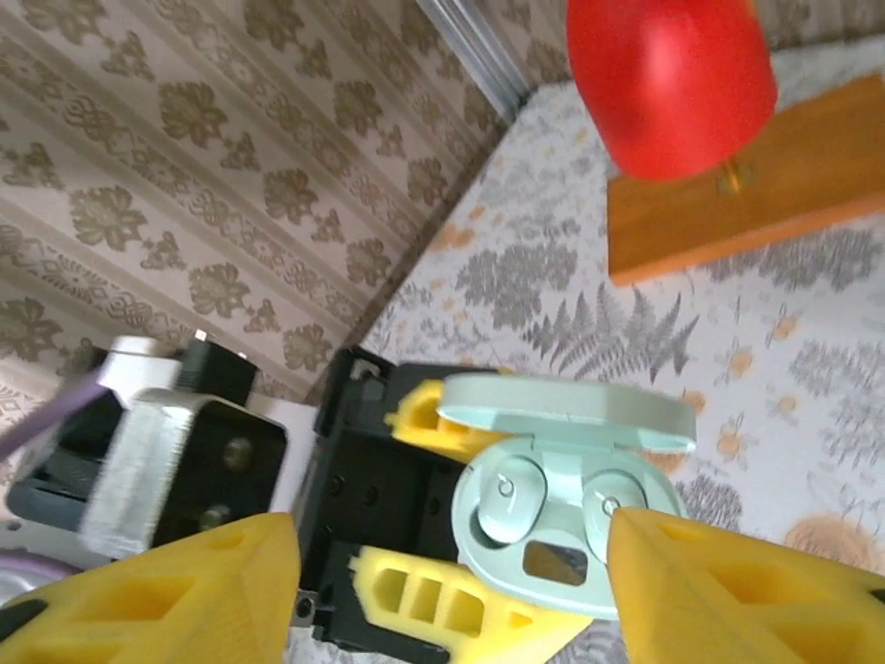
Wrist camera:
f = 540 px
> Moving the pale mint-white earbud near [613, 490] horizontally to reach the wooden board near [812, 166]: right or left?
right
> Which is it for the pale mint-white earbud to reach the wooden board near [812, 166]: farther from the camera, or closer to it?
farther
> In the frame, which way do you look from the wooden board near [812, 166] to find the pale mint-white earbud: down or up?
down
